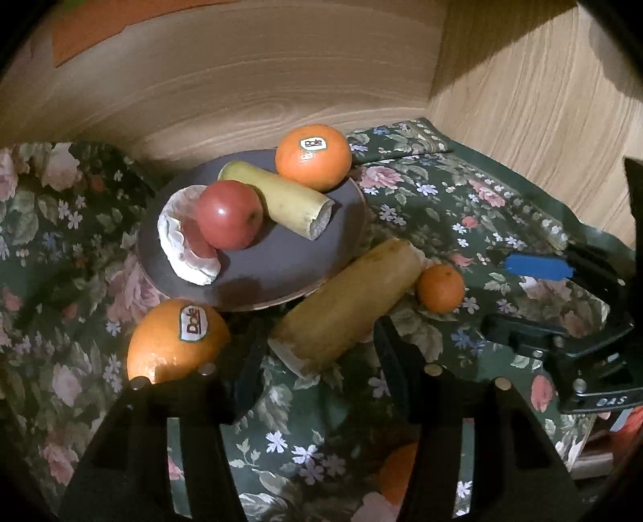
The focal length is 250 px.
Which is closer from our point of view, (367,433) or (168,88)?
(367,433)

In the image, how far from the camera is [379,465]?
0.309 ft

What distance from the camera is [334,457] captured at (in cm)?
9.8

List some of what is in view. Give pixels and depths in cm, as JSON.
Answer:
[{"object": "red apple", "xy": [228, 214], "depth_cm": 14.9}, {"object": "white wrapper", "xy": [181, 245], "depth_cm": 14.9}, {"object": "small mandarin", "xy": [440, 288], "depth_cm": 14.1}, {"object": "dark plate", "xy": [281, 264], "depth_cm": 17.1}]

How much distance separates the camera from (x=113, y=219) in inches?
6.47

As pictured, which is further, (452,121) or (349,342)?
(452,121)

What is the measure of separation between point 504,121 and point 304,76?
0.281 metres

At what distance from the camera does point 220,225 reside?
14.9 cm

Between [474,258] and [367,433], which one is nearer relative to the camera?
[367,433]

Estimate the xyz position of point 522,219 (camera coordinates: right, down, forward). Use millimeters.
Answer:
(259, -52, 237)

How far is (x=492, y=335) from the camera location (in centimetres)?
10.8

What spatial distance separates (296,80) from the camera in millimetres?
238

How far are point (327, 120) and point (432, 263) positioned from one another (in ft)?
0.788

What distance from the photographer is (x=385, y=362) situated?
0.094 meters

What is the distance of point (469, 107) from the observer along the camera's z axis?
10.82 inches

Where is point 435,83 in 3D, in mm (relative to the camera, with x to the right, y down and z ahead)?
(191, -296, 306)

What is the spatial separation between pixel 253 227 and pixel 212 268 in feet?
0.129

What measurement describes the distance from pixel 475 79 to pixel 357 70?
18.1 cm
